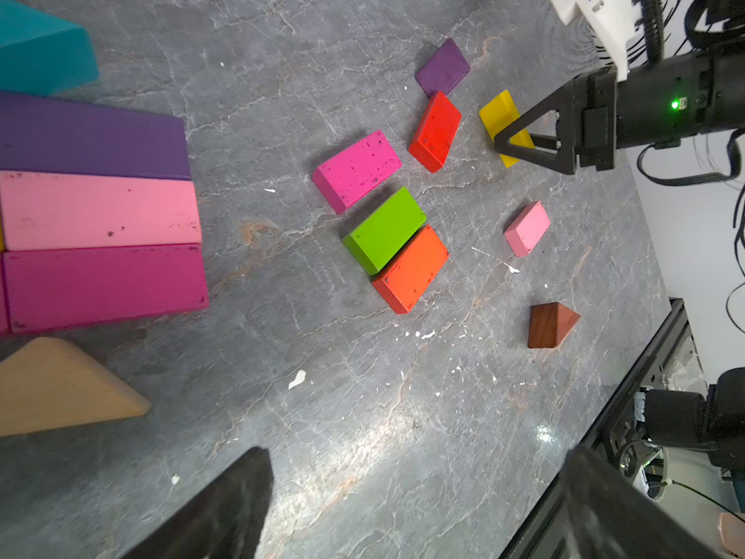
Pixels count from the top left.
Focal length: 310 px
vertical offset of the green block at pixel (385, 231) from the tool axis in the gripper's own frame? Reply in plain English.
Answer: The up/down offset of the green block at pixel (385, 231) from the tool axis, in the tool frame, is 2.1cm up.
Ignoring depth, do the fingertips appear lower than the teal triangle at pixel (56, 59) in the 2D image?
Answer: Yes.
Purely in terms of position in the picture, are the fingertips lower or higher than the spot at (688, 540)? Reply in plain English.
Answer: In the picture, the fingertips appear higher than the spot at (688, 540).
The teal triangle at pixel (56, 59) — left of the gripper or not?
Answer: yes
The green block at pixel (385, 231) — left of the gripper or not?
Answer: yes
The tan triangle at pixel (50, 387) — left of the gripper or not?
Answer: yes
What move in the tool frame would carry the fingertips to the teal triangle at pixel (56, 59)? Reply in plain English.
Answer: Using the gripper's own axes, the move from the fingertips to the teal triangle at pixel (56, 59) is 14.5cm left, 10.7cm up and 8.9cm forward.
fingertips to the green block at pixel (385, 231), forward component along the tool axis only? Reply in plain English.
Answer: Ignoring sideways offset, the green block at pixel (385, 231) is ahead of the fingertips along the approach axis by 14.1cm.
